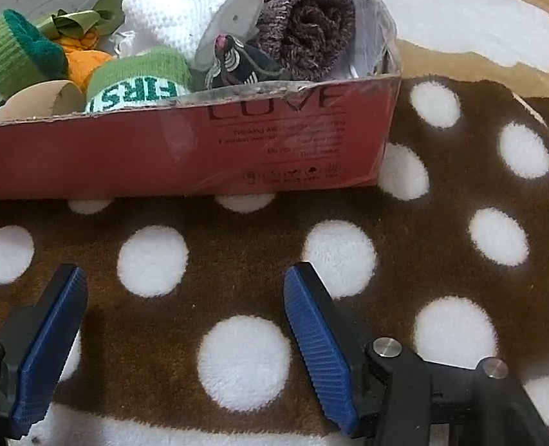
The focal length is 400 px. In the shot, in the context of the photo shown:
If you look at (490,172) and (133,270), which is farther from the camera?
(490,172)

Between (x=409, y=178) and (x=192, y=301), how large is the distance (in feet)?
0.32

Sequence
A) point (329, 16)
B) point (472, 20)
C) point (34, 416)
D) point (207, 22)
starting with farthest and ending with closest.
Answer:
point (472, 20), point (329, 16), point (207, 22), point (34, 416)

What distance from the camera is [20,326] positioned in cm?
7.6

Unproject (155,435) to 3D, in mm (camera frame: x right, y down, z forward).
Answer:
(-29, 60, 95)

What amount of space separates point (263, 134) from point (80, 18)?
0.486 feet

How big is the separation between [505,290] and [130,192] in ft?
0.47

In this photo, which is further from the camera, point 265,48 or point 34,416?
point 265,48

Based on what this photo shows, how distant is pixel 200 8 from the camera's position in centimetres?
15.3

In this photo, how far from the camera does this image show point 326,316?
9.4cm

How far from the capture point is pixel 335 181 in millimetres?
150

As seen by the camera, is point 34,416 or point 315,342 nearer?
point 34,416

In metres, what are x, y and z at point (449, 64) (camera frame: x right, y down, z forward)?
(0.111, -0.090, 0.211)

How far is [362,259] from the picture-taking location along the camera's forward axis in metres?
0.13

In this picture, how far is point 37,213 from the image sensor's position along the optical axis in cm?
14.7

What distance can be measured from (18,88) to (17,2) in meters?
0.14

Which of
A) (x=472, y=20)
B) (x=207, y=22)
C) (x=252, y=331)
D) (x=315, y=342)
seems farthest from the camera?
(x=472, y=20)

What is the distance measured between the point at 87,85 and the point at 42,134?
55mm

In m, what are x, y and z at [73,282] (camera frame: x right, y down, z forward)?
(-0.054, 0.018, 0.099)

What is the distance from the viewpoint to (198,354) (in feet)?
0.36

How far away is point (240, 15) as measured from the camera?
0.15 m

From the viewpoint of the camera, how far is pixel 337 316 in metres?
0.10

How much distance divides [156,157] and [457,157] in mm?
125
